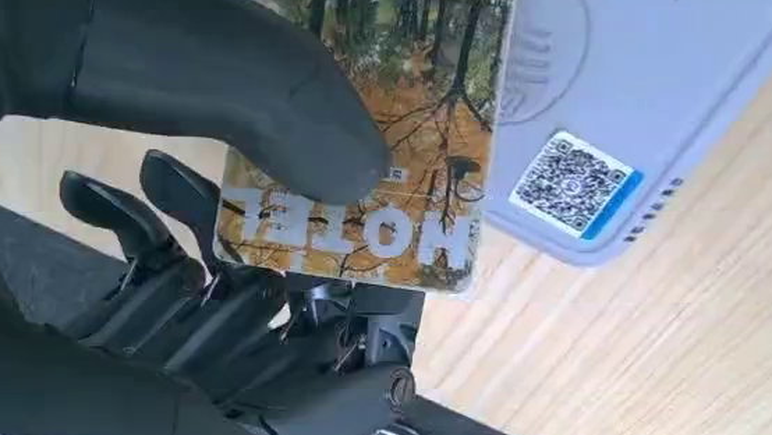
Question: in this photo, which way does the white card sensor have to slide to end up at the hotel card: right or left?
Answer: left

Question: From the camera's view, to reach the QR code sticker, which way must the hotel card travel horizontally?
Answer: right

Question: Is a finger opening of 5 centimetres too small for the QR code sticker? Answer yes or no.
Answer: no

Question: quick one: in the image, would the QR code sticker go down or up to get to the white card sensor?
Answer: up

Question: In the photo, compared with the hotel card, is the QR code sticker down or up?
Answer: down

